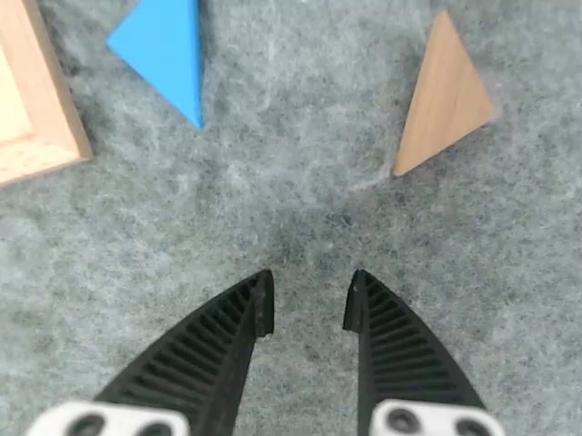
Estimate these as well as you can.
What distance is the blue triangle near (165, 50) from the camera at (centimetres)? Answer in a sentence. The blue triangle near (165, 50) appears at a camera distance of 11.7 centimetres.
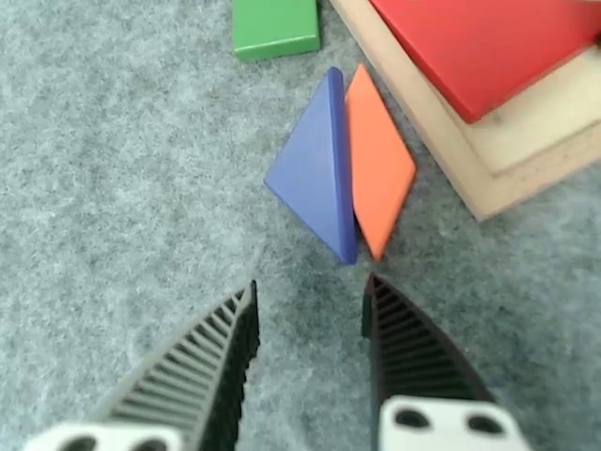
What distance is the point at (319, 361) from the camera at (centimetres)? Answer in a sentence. The point at (319, 361) appears at a camera distance of 14.7 centimetres.
